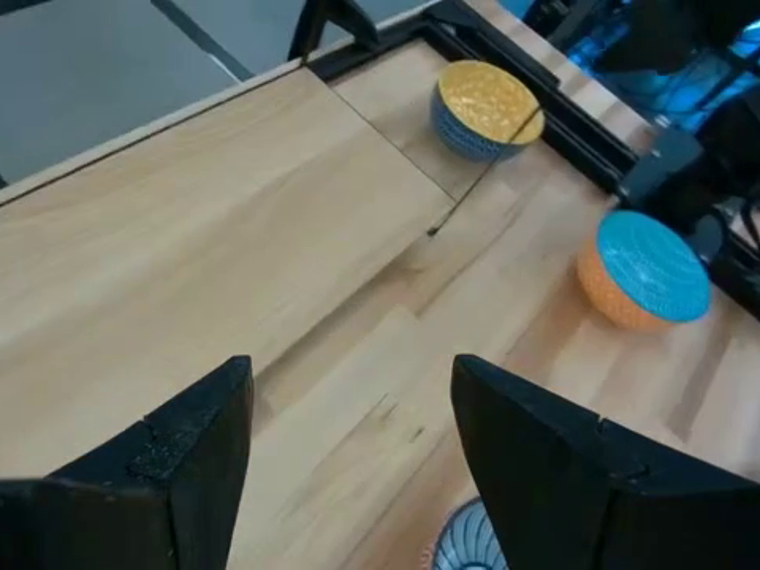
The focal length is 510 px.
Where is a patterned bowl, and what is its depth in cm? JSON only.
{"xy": [642, 274], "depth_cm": 47.2}
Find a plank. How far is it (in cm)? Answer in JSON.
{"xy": [163, 266], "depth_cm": 35.7}
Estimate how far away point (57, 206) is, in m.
0.35
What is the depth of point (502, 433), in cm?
8.5
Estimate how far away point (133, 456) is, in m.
0.06
